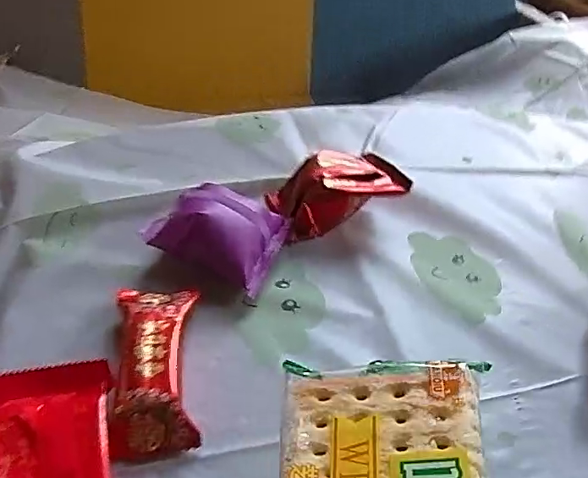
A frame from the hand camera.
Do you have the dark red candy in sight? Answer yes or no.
yes
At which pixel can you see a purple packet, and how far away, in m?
(215, 233), 0.230 m
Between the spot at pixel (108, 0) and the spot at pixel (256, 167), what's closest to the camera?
the spot at pixel (256, 167)
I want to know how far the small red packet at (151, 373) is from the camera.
about 0.179 m
